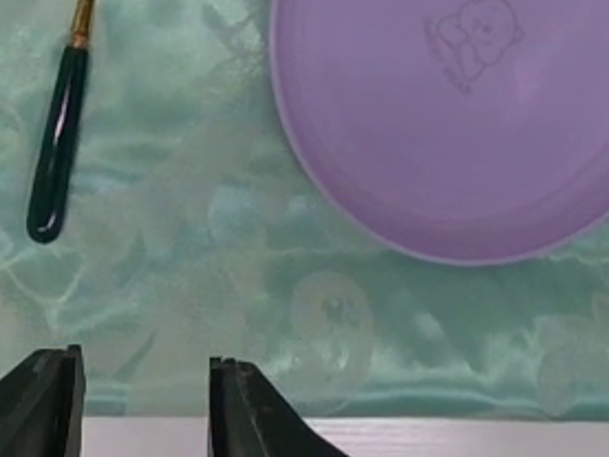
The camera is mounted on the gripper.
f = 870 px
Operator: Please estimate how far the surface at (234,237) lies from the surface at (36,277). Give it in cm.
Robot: 8.9 centimeters.
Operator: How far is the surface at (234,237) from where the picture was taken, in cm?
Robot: 38.4 centimeters.
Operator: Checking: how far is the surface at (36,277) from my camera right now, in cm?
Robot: 36.2 centimeters.
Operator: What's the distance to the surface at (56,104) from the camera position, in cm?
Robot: 34.8 centimeters.
